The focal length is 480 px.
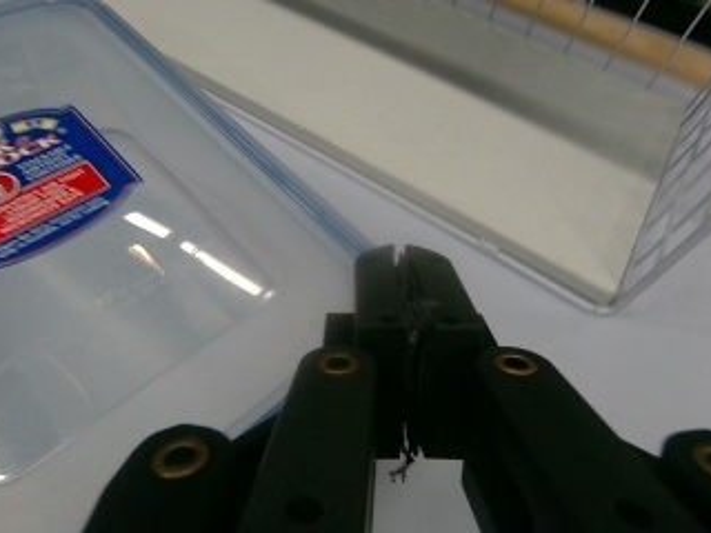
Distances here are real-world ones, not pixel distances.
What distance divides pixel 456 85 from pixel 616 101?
0.09m

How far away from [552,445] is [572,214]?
7.50 inches

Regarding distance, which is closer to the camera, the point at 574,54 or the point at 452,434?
the point at 452,434

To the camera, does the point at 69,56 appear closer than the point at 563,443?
No

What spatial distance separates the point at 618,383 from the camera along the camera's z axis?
193 millimetres

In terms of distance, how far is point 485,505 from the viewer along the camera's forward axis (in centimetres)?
7.0

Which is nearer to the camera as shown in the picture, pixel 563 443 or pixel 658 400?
pixel 563 443

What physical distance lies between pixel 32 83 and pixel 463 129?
186 millimetres

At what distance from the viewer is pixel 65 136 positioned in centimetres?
14.2

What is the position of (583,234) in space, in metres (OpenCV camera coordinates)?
(0.103, -0.015, 0.218)

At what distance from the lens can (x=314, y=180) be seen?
0.23 m

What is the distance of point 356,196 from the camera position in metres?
0.23

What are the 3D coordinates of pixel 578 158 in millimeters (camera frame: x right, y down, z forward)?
(113, -55, 245)

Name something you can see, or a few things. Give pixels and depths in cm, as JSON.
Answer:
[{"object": "shiny printed label", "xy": [3, 192], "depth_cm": 12.8}]

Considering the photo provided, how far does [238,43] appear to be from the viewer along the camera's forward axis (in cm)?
26.9

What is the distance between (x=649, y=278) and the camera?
185mm

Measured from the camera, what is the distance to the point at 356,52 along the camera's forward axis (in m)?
0.27

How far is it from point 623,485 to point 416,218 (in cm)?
18.4
